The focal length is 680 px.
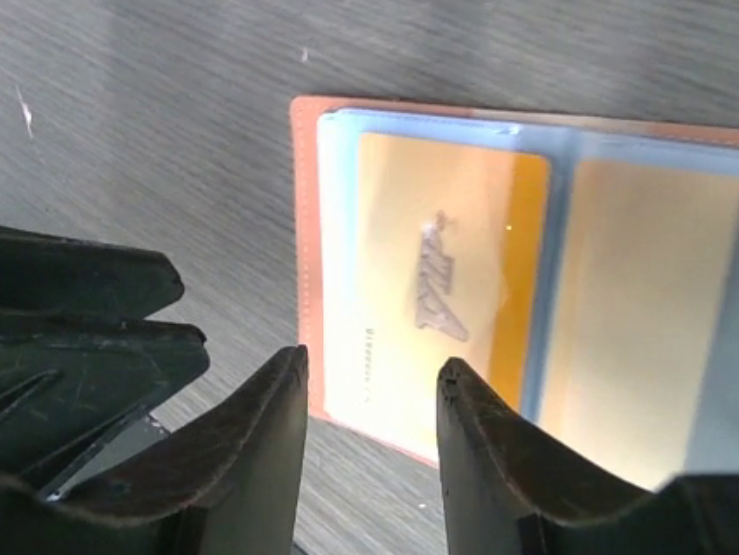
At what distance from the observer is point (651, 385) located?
15.5 cm

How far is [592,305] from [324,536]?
0.474 ft

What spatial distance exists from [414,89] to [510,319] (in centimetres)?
6.5

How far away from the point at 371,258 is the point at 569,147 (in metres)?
0.07

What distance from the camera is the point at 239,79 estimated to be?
0.716 ft

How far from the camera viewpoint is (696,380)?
14.8 centimetres

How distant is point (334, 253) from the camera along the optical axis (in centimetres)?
20.9

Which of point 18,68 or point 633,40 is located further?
point 18,68

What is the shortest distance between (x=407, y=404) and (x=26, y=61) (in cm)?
22.1

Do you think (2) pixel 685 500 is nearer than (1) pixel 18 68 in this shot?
Yes

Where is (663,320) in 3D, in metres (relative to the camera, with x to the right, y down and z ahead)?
(0.066, 0.010, 0.150)

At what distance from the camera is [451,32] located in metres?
0.17

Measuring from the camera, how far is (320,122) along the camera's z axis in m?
0.20

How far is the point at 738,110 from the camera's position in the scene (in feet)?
0.45

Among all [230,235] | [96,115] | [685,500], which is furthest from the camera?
[96,115]

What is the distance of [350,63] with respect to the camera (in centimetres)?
19.1

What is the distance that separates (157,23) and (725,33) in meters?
0.18

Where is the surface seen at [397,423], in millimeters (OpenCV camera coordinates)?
(9, 45, 209)

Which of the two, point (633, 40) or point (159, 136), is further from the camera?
point (159, 136)

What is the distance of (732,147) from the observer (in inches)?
5.42

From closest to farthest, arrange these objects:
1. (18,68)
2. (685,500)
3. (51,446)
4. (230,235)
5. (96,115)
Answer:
(685,500) < (51,446) < (230,235) < (96,115) < (18,68)

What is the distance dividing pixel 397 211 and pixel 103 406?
0.297ft

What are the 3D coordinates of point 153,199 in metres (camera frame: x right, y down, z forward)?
(-0.082, -0.030, 0.261)
